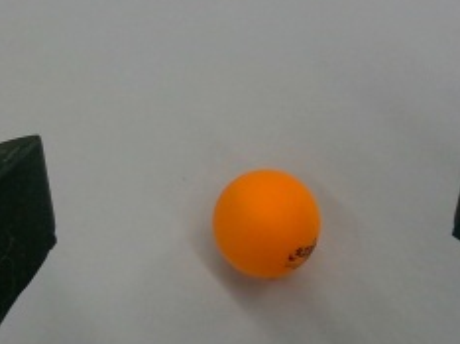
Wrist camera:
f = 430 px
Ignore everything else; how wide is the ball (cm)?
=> 3.9 centimetres
